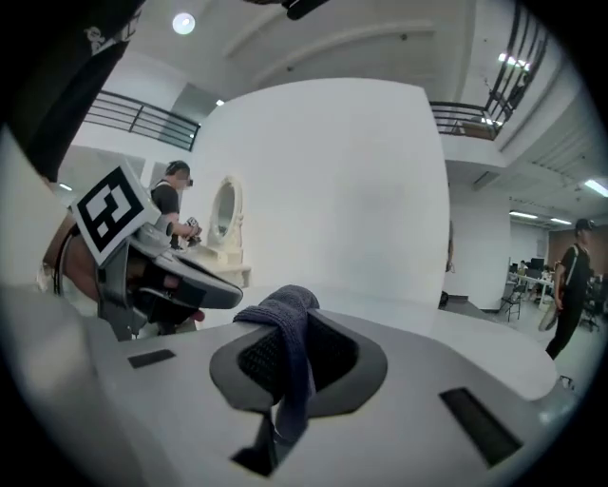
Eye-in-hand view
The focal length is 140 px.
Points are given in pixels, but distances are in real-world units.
As the crow flies, the spot at (264, 147) to the spot at (369, 109) is 36.0 inches.
The distance from the camera to the spot at (313, 207) is 34.4 inches.
The 3D distance between the spot at (313, 207) and the spot at (315, 180) comes to 7.1 inches.
The spot at (313, 170) is at a depth of 34.9 inches.
The camera is separated from the spot at (264, 147) by 46.1 inches.
